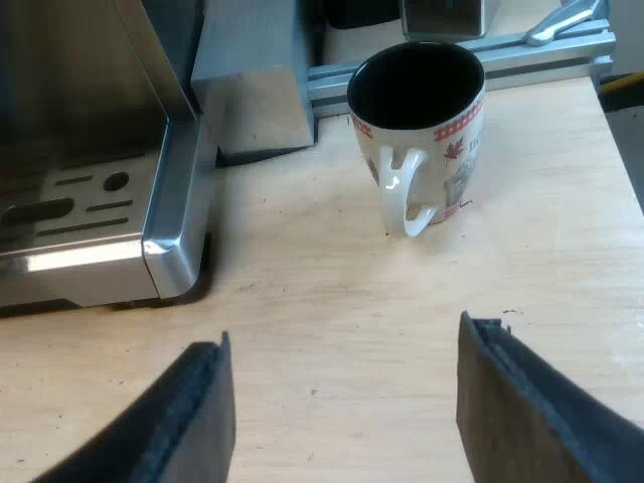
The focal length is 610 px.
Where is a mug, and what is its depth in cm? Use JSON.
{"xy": [418, 131], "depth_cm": 34.2}
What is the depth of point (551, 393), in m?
0.09
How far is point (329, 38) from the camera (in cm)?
60.0
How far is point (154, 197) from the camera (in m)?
0.42
